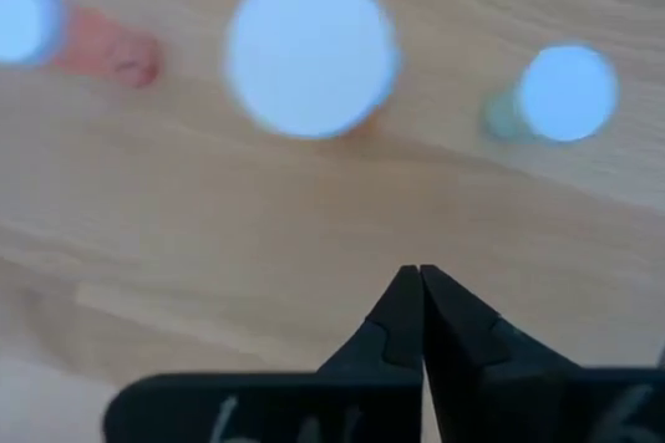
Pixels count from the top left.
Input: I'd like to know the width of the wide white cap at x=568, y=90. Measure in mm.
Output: 27 millimetres
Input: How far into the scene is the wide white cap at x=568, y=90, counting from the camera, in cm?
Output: 11.1 centimetres
